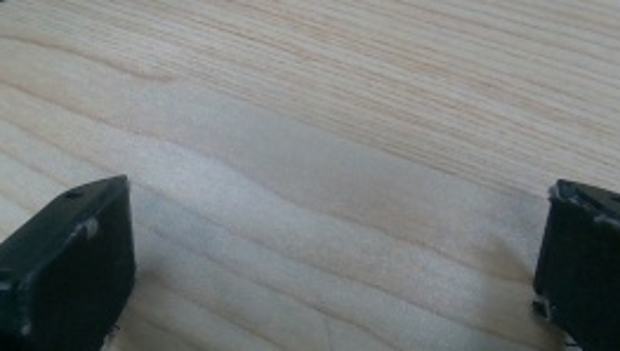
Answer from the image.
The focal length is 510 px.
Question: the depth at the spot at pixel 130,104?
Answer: 12.0 cm.

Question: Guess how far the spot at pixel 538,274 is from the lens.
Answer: 10.0 cm.

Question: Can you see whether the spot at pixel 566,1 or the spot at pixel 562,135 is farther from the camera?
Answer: The spot at pixel 566,1.

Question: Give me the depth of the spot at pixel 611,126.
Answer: 12.2 cm.

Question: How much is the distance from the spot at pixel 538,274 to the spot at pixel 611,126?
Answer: 4.6 cm.

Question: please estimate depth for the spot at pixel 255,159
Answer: 11.4 cm.

